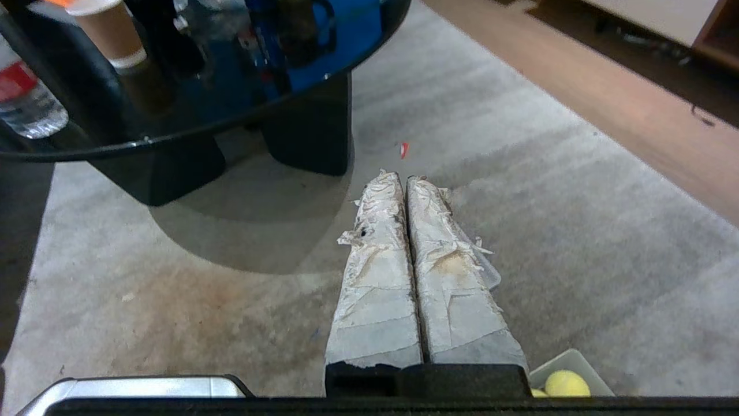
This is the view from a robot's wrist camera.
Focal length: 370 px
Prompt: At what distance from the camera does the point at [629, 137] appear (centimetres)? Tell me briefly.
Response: 103.3 cm.

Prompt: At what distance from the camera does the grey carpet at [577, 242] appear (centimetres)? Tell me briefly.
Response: 83.1 cm.

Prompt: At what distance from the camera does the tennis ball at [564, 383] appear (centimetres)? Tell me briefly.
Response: 60.0 cm.

